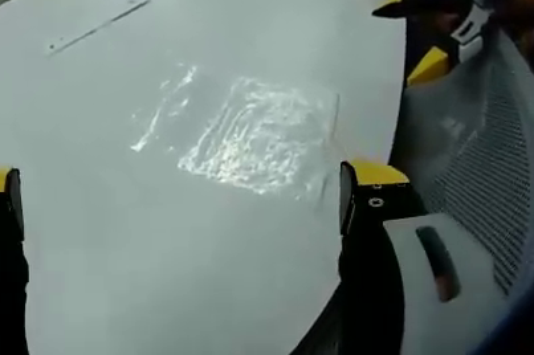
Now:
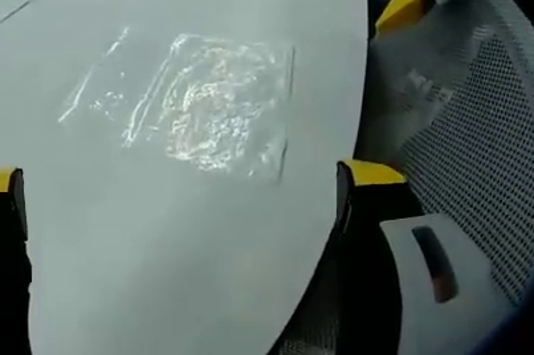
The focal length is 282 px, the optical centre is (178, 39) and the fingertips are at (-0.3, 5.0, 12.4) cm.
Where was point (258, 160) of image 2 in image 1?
[302, 190]
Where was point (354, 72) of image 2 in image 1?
[388, 117]
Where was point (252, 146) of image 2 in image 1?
[299, 177]
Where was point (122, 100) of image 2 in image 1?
[183, 131]
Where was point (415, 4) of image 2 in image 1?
[442, 62]
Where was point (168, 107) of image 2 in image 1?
[228, 142]
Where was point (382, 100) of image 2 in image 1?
[412, 144]
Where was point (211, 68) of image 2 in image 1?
[267, 109]
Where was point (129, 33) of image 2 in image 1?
[192, 71]
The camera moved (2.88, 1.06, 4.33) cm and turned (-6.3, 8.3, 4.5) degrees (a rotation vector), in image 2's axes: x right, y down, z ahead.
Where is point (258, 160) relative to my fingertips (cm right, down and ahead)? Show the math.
Same point in image 1: (302, 190)
Lens distortion: too large to triangulate
Depth by eye ≈ 21.0 cm
Right of the camera ≈ 6.6 cm
Down from the camera ≈ 10.0 cm
From the fingertips = (right, down, depth) - fingertips = (6.6, 10.0, 21.0) - (-0.3, 5.0, 12.4) = (6.9, 5.0, 8.6) cm
Is that point where the fingertips would close? no
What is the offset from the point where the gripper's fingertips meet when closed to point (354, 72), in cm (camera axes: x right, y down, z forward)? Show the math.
Same point in image 1: (388, 117)
Lens distortion: too large to triangulate
Depth by eye ≈ 26.6 cm
Right of the camera ≈ 19.5 cm
Down from the camera ≈ 3.7 cm
From the fingertips = (right, down, depth) - fingertips = (19.5, 3.7, 26.6) - (-0.3, 5.0, 12.4) = (19.8, -1.3, 14.2) cm
Is that point where the fingertips would close? no
